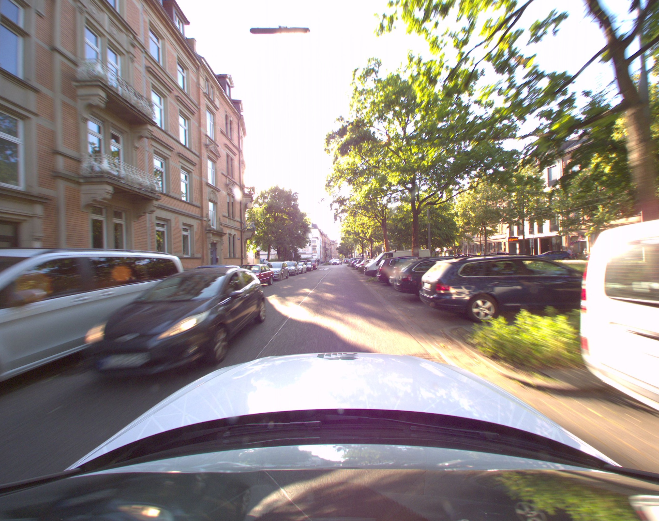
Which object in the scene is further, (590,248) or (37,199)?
(37,199)

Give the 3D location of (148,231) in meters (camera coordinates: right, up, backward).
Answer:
(-9.60, 1.40, -12.74)

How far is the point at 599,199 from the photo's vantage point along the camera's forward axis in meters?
28.3

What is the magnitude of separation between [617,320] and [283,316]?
606 cm

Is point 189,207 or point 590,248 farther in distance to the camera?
point 189,207

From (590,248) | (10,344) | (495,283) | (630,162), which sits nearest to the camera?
(590,248)

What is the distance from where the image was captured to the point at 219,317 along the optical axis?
156 inches

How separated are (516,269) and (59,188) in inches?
575

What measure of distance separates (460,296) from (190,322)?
539 centimetres

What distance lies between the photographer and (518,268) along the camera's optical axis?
221 inches

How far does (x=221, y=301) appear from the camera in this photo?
4183 millimetres

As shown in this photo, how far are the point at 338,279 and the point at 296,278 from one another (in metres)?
4.06

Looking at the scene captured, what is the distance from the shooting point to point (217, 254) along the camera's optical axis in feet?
65.9

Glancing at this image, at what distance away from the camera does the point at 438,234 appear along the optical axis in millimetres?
27885

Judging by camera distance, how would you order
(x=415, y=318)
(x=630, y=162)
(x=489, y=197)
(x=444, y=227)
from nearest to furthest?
(x=630, y=162), (x=415, y=318), (x=444, y=227), (x=489, y=197)

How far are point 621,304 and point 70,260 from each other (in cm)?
702

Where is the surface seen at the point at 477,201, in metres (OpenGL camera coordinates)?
(22.82, 9.12, -39.35)

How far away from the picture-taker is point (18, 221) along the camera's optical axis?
7.71 m

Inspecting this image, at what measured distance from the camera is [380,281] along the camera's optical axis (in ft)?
50.0

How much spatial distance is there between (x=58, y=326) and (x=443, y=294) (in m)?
6.91

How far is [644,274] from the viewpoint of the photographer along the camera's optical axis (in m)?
2.62

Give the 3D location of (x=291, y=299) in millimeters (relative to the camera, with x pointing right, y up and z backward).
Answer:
(-1695, -1579, -9849)

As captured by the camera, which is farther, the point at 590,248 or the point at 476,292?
the point at 476,292
